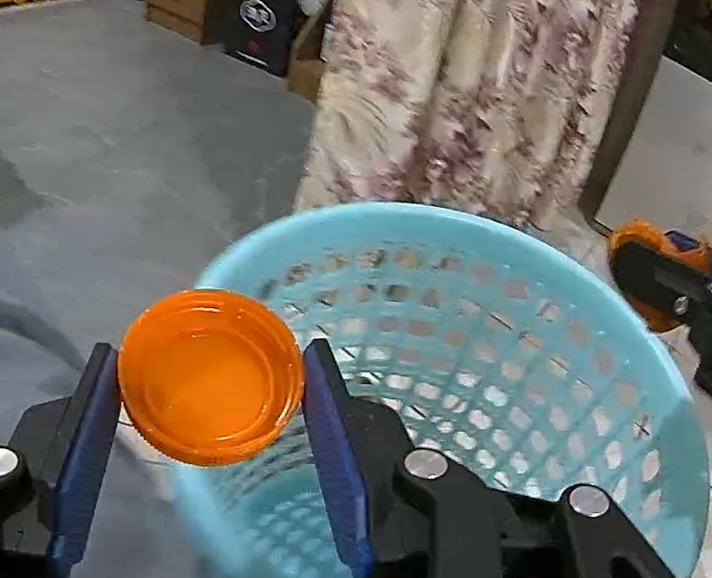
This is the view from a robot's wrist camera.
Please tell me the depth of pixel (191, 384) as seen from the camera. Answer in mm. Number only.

117

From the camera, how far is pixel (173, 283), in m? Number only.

0.943

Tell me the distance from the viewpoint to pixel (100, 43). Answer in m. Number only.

1.680

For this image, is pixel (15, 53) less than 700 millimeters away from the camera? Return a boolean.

False

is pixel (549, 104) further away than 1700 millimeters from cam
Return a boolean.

False

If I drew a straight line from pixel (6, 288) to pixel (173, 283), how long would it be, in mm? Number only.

735

